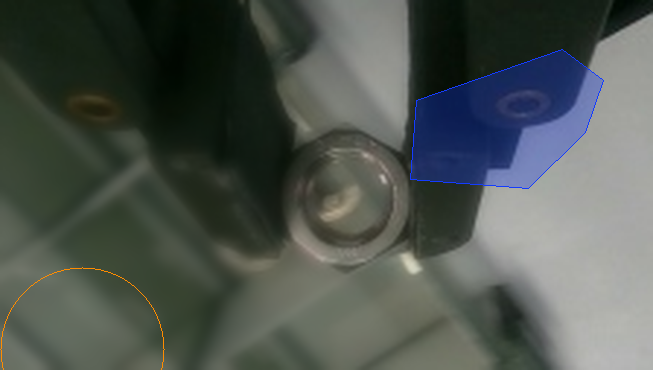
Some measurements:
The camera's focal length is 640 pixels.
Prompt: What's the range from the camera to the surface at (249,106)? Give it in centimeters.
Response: The depth is 8 centimetres.

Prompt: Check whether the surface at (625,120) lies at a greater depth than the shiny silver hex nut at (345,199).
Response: Yes.

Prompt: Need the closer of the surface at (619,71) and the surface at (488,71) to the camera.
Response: Going with the surface at (488,71).

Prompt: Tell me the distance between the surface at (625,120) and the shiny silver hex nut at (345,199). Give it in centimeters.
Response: Close to 11 centimetres.

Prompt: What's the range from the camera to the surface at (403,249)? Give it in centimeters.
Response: The camera is 10 centimetres from the surface at (403,249).

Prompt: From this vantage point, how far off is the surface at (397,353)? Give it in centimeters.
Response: Its depth is about 20 centimetres.

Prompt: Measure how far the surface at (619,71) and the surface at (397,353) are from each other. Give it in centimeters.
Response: Just about 11 centimetres.

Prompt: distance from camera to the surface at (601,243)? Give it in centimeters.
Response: 19 centimetres.

